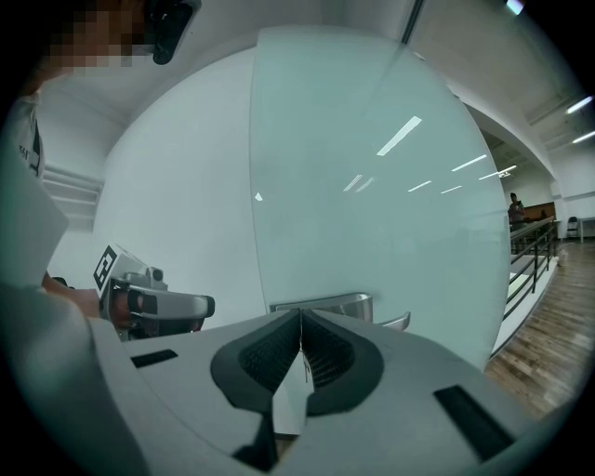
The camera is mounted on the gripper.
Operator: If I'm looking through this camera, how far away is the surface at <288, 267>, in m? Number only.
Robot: 0.229
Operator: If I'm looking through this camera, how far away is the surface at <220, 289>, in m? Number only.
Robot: 0.259
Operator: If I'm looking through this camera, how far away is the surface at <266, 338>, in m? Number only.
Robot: 0.064
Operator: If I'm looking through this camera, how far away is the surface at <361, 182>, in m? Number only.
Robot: 0.232
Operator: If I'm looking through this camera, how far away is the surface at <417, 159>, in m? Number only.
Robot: 0.231
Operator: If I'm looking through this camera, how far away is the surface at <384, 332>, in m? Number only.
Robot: 0.060
